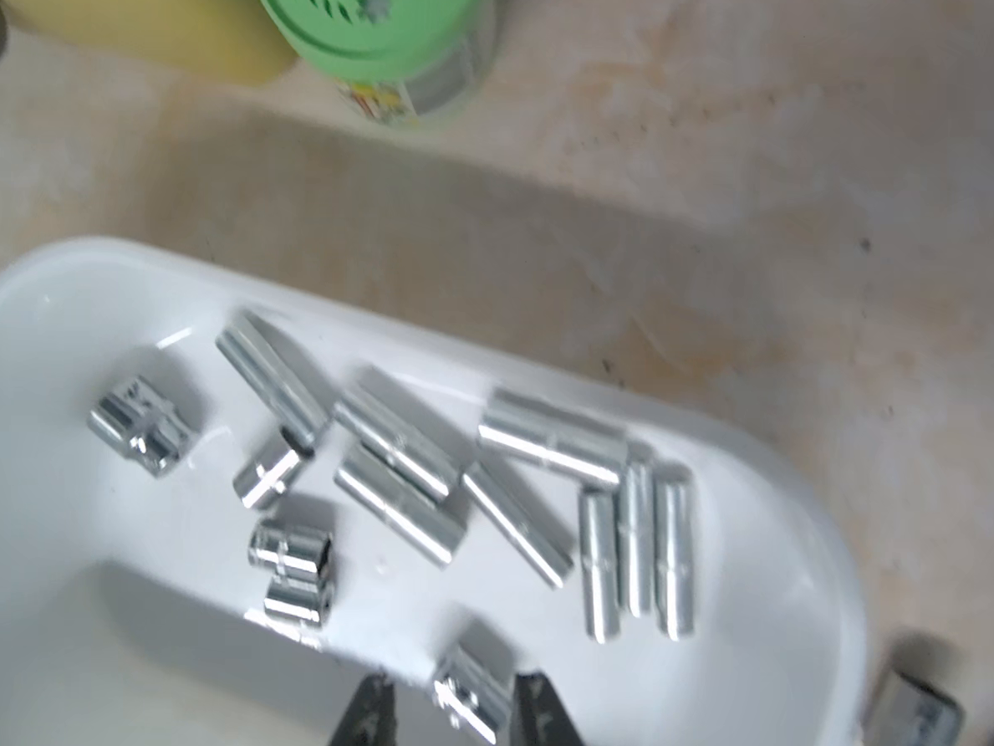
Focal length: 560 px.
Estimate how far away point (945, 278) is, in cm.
18.0
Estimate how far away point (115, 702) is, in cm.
19.8
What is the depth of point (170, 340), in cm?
21.0
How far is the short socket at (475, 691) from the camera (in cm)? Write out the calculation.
Actual span ≈ 2.2 cm
Opposite edges: (450, 719), (491, 674)
Span in the image = √((491 - 450)² + (719 - 674)²) = 61 px
Distance = focal length · actual span / span in the image = 560 · 2.2 / 61 = 20.2 cm
